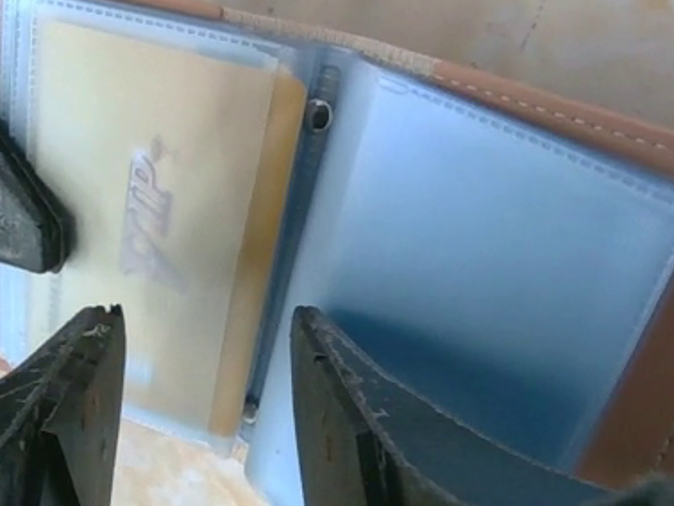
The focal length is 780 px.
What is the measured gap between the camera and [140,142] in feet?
0.492

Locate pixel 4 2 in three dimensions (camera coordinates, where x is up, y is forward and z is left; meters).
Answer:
(0.050, 0.145, 0.067)

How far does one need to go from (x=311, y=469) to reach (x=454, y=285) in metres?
0.041

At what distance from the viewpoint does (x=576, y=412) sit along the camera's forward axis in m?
0.132

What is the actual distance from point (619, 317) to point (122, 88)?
0.318ft

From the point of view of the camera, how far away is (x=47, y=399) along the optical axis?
0.092 m

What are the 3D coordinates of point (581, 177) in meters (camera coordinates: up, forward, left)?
(0.012, 0.124, -0.037)

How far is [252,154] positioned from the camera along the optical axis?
5.75 inches

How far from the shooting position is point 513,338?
134 millimetres

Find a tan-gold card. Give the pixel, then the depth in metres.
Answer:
(165, 201), 0.154 metres

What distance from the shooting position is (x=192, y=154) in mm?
149

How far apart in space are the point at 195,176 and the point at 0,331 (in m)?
0.070

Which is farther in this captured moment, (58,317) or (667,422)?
(58,317)

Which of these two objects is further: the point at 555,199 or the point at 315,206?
the point at 315,206

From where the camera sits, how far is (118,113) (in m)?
0.149

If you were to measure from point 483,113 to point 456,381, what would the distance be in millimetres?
46

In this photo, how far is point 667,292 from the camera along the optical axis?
0.123 m

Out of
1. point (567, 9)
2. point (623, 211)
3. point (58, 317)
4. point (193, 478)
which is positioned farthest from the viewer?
point (193, 478)

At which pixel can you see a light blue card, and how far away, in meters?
(492, 263), 0.133 meters
